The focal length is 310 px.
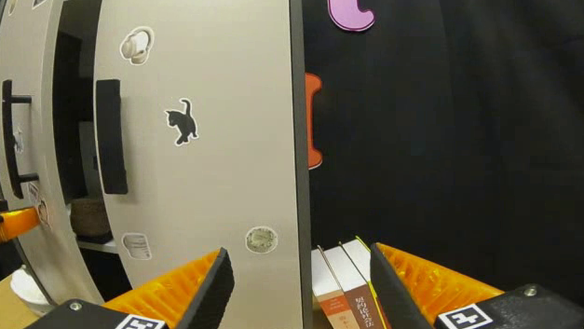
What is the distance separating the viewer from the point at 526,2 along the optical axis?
557 millimetres

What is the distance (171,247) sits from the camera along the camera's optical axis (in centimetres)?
39.1

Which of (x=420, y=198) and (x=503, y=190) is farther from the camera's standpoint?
(x=420, y=198)

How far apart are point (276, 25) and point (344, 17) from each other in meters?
0.586

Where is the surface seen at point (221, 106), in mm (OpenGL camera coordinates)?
(-92, 82, -367)

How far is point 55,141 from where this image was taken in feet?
1.673

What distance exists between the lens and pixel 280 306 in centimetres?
44.2

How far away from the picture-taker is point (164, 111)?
0.354 metres

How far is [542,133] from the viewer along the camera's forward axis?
0.622 metres

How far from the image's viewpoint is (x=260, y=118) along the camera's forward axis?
37.9 centimetres

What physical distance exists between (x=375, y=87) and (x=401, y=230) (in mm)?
553

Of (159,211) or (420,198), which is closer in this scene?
(159,211)

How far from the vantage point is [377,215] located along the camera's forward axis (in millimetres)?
933

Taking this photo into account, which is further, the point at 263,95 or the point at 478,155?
the point at 478,155

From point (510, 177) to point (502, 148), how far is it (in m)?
0.109

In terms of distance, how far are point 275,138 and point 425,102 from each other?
708mm

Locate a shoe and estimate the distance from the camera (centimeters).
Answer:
(91, 218), 38.8 centimeters

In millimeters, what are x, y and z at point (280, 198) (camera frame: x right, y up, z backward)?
(-15, -53, -404)
